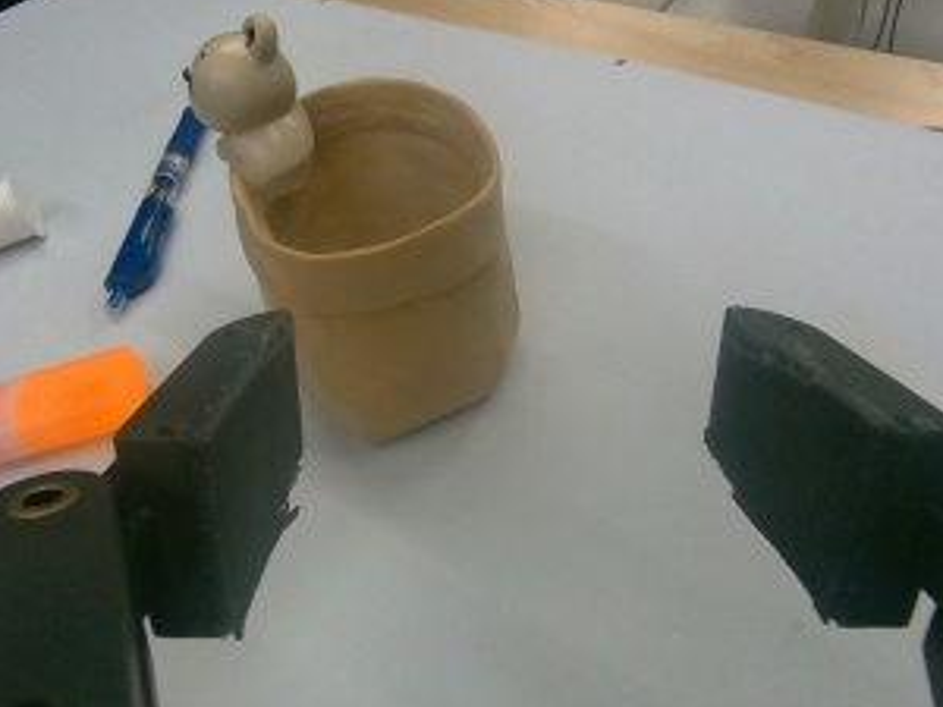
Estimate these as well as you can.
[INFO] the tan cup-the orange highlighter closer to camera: the tan cup
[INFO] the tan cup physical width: 6cm
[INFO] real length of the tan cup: 10cm
